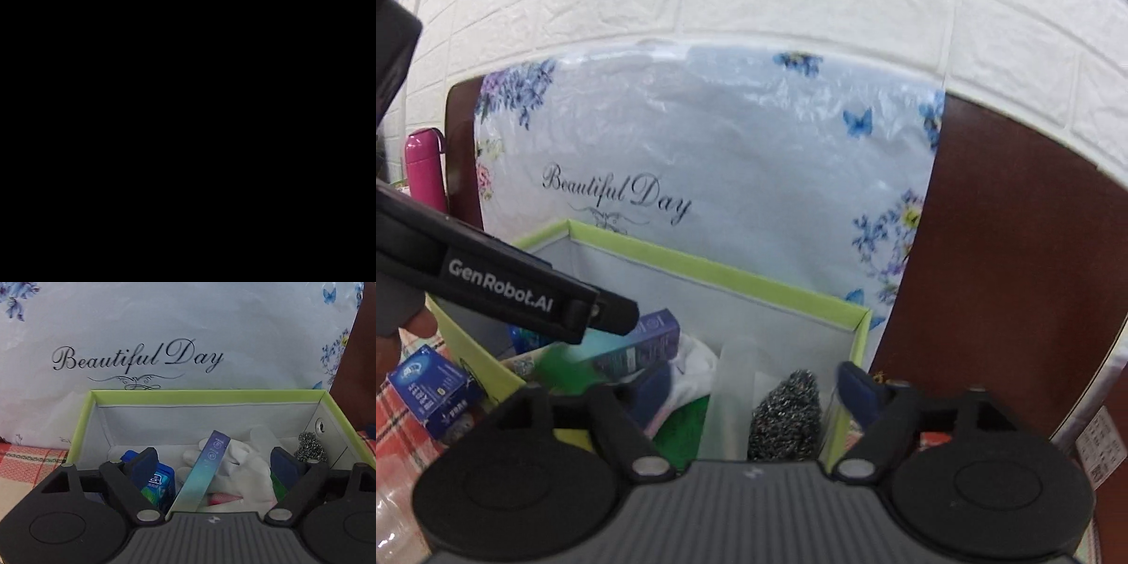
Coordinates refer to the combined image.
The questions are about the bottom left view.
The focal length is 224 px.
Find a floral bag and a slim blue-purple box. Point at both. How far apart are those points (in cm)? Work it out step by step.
Floral bag: at (172, 312), depth ≈ 18.1 cm
Slim blue-purple box: at (205, 469), depth ≈ 20.6 cm
Gap across the image ≈ 14.4 cm
Depth gap = 20.6 − 18.1 = 2.5 cm
Straight-line distance = √(gap across the image² + depth gap²) = √(14.4² + 2.5²) = 14.6 cm
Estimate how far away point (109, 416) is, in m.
0.230
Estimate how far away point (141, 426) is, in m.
0.245
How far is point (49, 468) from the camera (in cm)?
21.7
